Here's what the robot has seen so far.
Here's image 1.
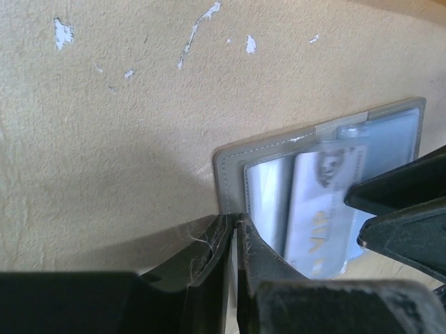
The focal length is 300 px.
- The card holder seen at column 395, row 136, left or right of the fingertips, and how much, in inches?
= 4.2 right
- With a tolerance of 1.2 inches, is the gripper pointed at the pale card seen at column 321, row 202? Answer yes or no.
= no
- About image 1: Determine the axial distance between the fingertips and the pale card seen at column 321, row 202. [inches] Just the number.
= 0.9
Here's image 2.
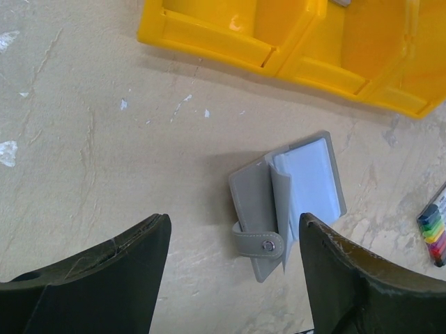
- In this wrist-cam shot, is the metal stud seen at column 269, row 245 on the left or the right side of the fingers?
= right
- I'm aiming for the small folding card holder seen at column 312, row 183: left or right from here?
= right
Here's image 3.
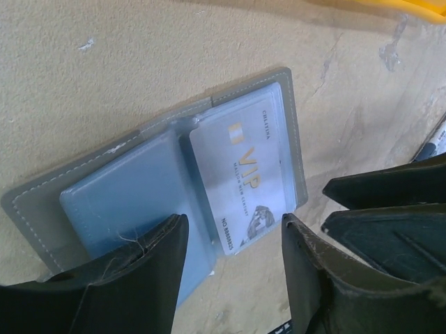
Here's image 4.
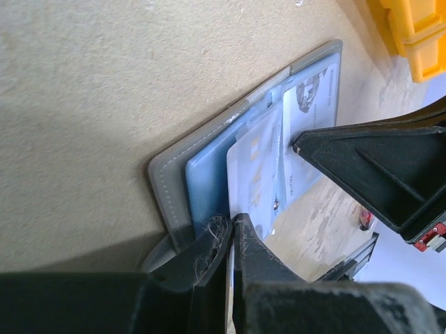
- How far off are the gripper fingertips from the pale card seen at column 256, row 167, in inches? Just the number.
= 1.2
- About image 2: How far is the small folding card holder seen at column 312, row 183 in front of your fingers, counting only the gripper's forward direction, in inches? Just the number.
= 4.9
